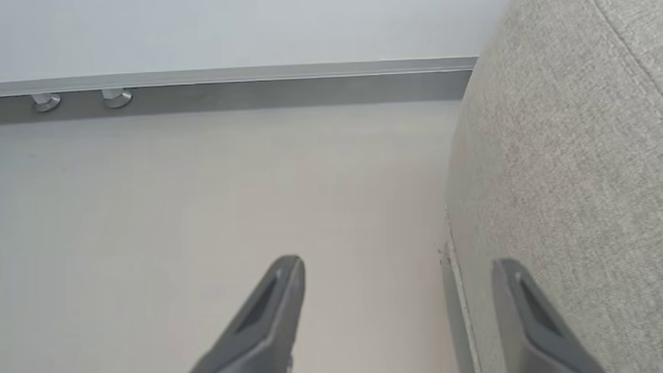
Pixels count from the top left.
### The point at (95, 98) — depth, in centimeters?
I'd estimate 72.7 cm.

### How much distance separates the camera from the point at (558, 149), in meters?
It's 0.196 m away.

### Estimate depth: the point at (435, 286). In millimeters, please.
Roughly 471 mm.

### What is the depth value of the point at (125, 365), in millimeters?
452 mm from the camera.

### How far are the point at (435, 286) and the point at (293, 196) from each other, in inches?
Close to 8.0 in.

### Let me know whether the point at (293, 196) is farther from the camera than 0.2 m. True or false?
true

